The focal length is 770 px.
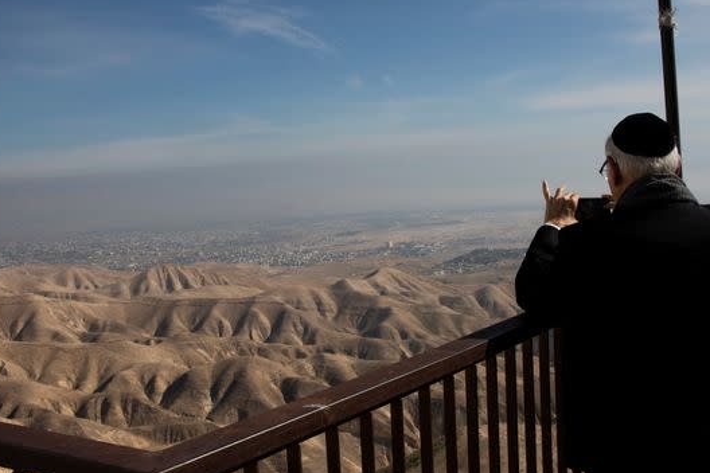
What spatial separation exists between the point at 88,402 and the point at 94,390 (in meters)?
4.27

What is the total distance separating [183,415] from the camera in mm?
59655

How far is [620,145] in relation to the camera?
216 cm

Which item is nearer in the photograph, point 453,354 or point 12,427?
point 12,427

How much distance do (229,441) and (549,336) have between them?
1.71m

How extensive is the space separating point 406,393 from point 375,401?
0.16 metres

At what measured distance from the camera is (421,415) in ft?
6.78

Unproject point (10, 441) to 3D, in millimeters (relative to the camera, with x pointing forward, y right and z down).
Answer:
(1510, -683, 407)

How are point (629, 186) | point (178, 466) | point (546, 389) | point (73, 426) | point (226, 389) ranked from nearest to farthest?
point (178, 466) < point (629, 186) < point (546, 389) < point (73, 426) < point (226, 389)

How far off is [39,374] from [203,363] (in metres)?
14.4

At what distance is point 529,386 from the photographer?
2.65m

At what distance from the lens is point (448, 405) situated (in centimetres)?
214

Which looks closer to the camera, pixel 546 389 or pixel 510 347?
pixel 510 347

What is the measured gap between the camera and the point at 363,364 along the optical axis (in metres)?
68.2

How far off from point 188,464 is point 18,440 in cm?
39

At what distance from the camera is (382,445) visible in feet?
176

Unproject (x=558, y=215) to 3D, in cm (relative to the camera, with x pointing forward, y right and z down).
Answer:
(242, 64, -6)

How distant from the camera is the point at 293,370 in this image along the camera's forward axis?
222 ft

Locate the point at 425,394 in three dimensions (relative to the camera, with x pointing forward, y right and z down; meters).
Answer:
(1.97, 0.18, 0.41)

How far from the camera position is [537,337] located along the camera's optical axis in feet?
9.37

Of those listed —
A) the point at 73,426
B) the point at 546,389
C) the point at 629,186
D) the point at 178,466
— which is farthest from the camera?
the point at 73,426

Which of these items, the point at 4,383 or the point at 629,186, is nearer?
the point at 629,186

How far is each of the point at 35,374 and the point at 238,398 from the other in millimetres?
18527
